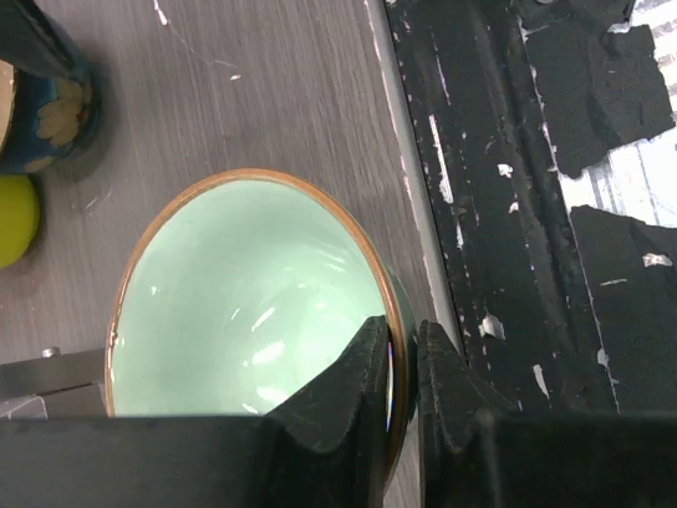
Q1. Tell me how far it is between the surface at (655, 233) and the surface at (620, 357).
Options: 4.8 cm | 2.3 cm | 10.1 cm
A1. 4.8 cm

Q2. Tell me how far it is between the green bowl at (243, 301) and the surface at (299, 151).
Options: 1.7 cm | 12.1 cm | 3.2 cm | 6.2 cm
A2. 12.1 cm

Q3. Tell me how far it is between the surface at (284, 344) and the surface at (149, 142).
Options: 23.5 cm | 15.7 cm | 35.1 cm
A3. 23.5 cm

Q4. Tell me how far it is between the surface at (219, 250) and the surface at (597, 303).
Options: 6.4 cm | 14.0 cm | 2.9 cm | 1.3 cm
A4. 14.0 cm

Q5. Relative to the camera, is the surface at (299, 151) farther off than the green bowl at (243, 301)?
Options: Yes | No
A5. Yes

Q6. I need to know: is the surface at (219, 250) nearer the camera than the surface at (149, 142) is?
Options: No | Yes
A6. Yes

